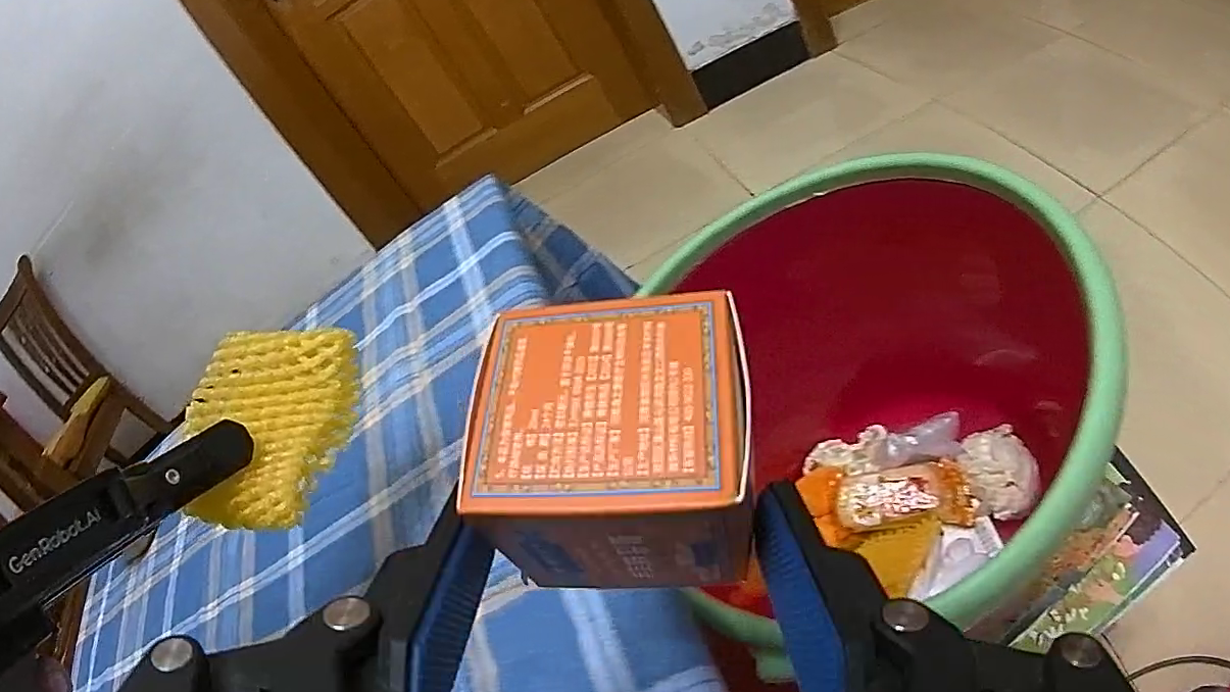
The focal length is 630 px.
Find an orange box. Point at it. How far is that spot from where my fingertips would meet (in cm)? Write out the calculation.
Where the fingertips would meet: at (627, 510), depth ~ 12.9 cm
Orange box: at (606, 454), depth ~ 9.8 cm
Ahead = object depth - fingertip depth = 9.8 - 12.9 = -3.1 cm
Right of the fingertips ~ -0.4 cm
Down from the fingertips ~ -1.8 cm
Distance = sqrt(ahead**2 + right**2 + down**2) = sqrt((-3.1)**2 + (-0.4)**2 + (-1.8)**2) = 3.6 cm
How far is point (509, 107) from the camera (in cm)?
172.5
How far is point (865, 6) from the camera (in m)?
1.685
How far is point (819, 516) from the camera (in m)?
0.426
